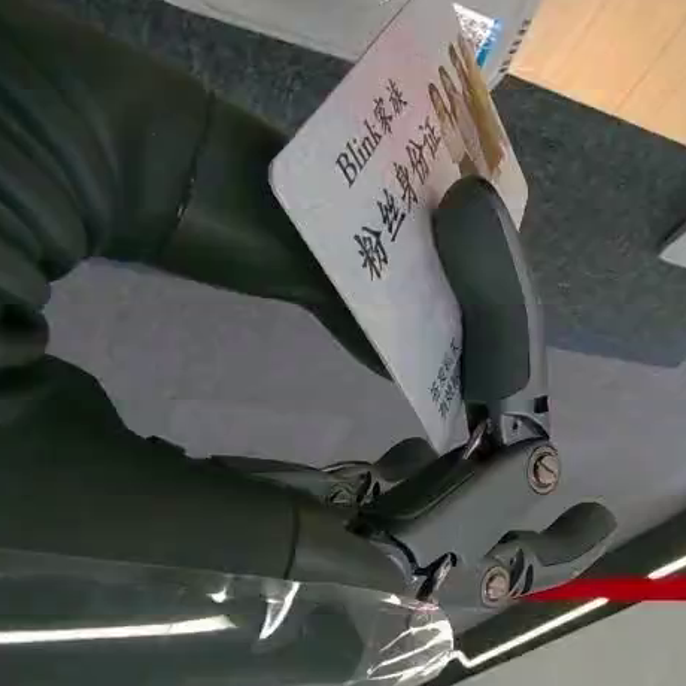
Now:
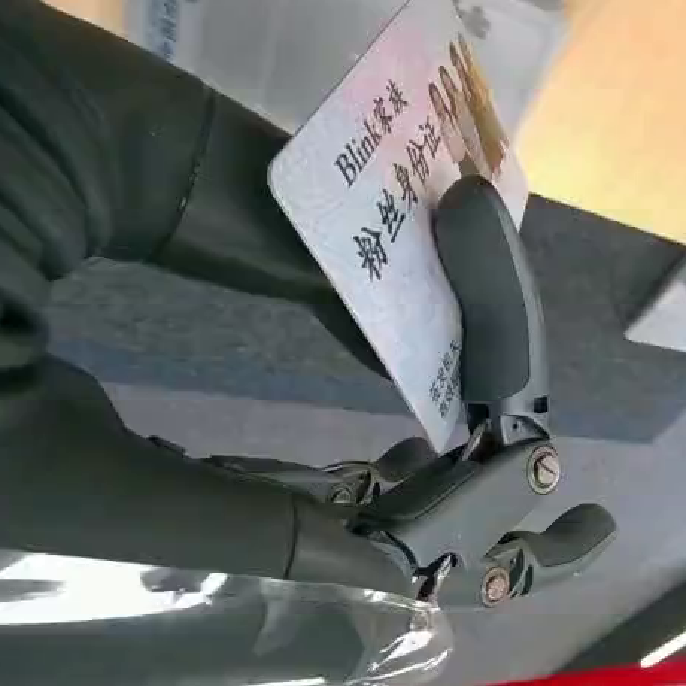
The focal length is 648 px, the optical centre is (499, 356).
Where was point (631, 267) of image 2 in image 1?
[671, 185]
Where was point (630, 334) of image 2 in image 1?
[664, 255]
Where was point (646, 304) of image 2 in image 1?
[683, 225]
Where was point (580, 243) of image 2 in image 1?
[619, 157]
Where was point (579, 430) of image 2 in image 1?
[602, 349]
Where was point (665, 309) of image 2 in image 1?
out of view
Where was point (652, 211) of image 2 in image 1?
[675, 118]
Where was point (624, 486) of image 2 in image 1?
[645, 409]
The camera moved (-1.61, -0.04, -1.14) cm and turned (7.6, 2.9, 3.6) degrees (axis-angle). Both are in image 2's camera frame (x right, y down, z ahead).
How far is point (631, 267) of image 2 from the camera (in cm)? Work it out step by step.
Match in image 1: (671, 185)
Lens distortion: small
Corrected for the turn = (671, 185) rotated by (-7.6, -2.9, -3.6) degrees = (624, 267)
Parallax in x = 624 - 631 = -7 px, too small to triangulate
Depth: about 143.6 cm
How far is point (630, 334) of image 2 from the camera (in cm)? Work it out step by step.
Match in image 1: (664, 255)
Lens distortion: small
Corrected for the turn = (664, 255) rotated by (-7.6, -2.9, -3.6) degrees = (624, 333)
Parallax in x = 624 - 630 = -6 px, too small to triangulate
Depth: about 157.4 cm
